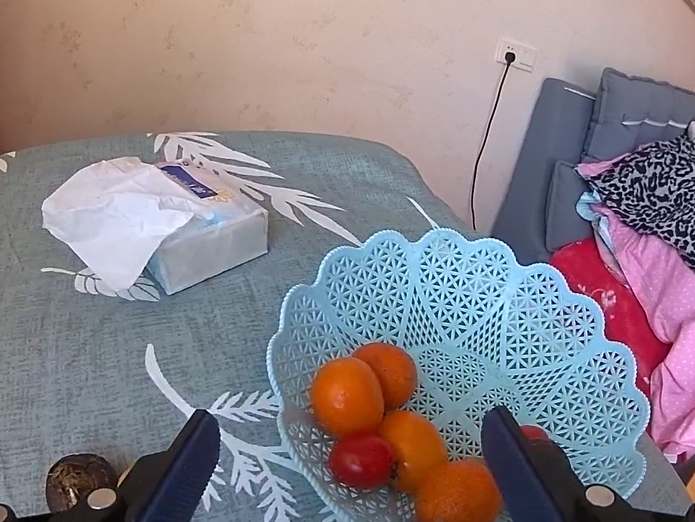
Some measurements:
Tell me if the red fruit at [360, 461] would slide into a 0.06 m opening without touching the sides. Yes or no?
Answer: yes
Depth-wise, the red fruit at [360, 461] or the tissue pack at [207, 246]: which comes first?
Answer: the red fruit
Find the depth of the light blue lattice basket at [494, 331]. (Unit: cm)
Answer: 27.9 cm
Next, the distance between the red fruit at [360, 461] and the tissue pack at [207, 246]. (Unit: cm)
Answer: 18.1 cm
